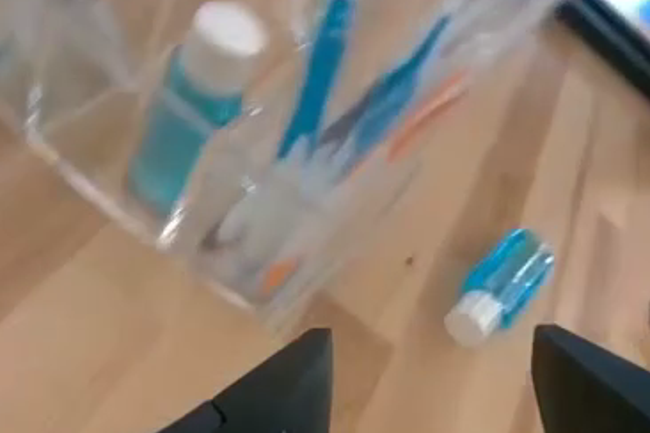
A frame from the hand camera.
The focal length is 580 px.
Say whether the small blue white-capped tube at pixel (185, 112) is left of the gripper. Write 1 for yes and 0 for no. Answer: 1
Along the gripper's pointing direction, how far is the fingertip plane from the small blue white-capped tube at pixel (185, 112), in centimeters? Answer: 11.1
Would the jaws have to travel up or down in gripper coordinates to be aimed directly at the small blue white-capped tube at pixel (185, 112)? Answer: up
